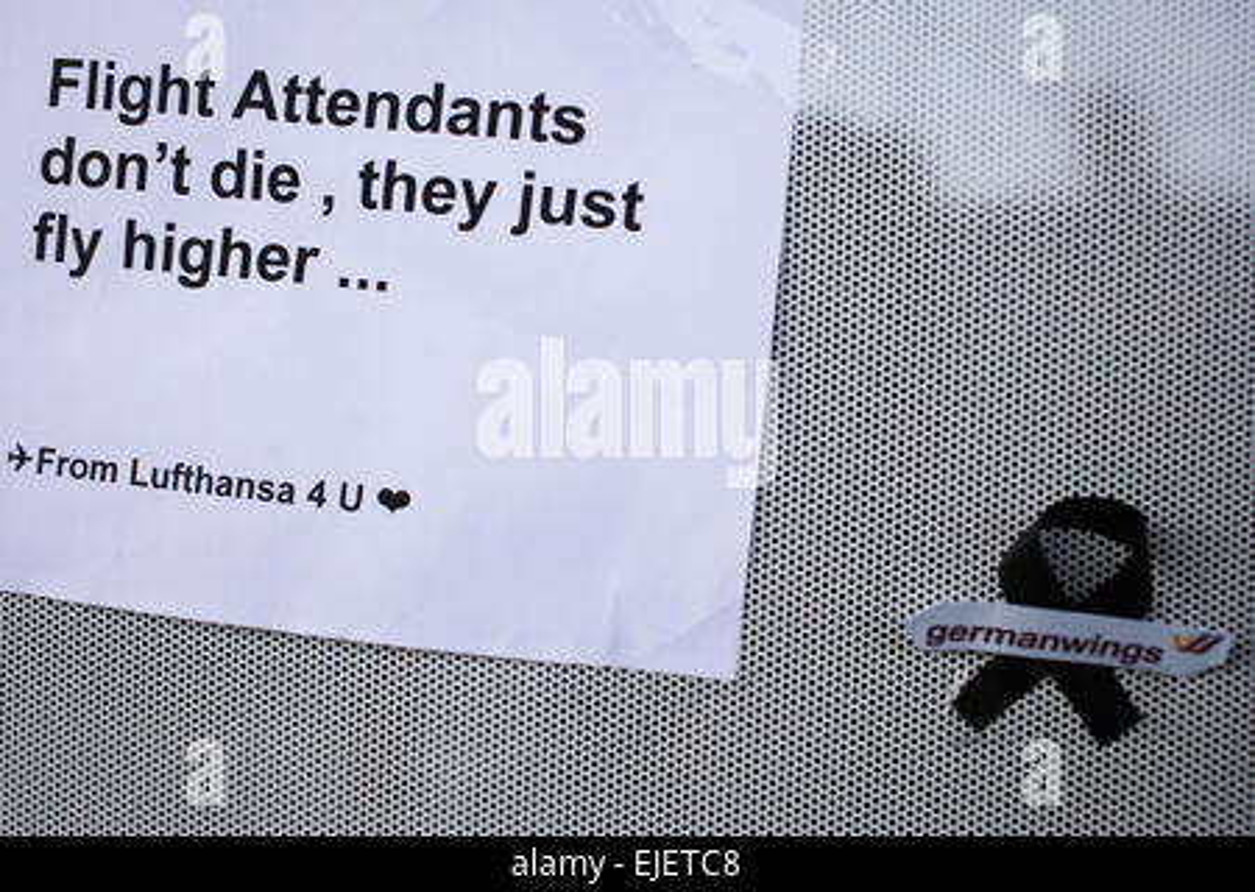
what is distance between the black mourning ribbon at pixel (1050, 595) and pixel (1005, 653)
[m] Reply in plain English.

approx 0.019 metres

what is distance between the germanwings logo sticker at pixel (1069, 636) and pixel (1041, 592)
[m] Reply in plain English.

approx 0.014 metres

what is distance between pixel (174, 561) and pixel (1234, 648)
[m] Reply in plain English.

approx 0.277 metres

